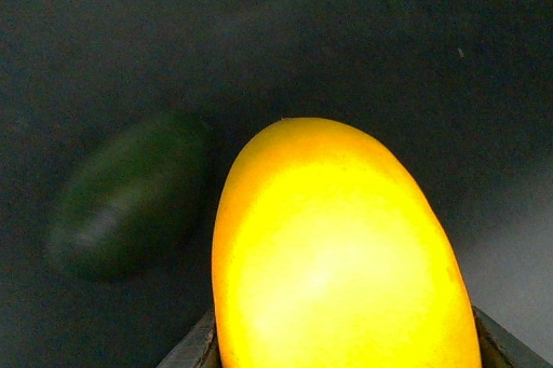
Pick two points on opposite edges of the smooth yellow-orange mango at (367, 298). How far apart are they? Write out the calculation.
Actual size ≈ 4.8 cm
Edge pixels: (215, 315), (466, 288)
Apparent size = √((466 - 215)² + (315 - 288)²) = 252 px
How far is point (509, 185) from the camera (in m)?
0.218
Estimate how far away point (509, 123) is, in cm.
22.5
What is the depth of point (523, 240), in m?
0.210
